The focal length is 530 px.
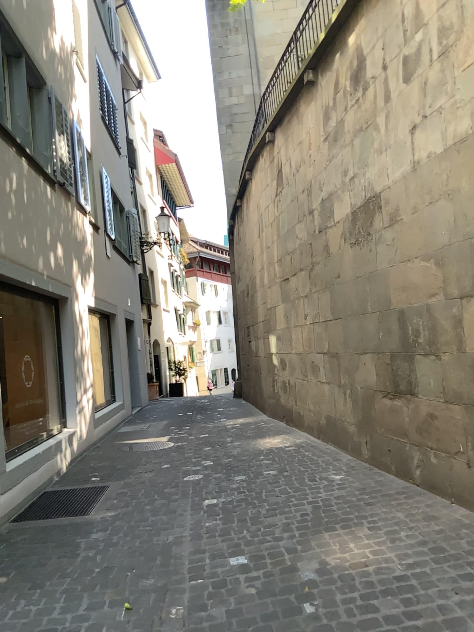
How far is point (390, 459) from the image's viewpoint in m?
4.37

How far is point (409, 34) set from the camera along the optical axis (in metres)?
3.81

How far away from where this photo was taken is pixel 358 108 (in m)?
4.72

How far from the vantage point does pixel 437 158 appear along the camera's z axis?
3543 mm

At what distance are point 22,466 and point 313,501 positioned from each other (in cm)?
261

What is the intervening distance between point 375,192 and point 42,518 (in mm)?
3794

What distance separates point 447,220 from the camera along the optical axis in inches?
137

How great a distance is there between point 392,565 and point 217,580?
94 centimetres

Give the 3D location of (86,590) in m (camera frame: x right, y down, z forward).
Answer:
(-0.83, 1.51, 2.88)

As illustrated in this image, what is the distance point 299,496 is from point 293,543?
88cm

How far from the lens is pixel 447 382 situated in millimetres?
3578

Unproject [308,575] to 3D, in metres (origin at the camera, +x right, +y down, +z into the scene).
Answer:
(0.37, 1.37, 2.77)

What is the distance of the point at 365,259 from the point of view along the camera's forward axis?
4746 millimetres

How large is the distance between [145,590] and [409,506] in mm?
1810

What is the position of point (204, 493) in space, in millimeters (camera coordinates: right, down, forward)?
(-278, 1512, 4430)

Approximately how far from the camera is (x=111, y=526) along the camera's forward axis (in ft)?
12.7

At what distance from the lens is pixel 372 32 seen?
4.39 metres

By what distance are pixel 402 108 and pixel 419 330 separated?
1665mm
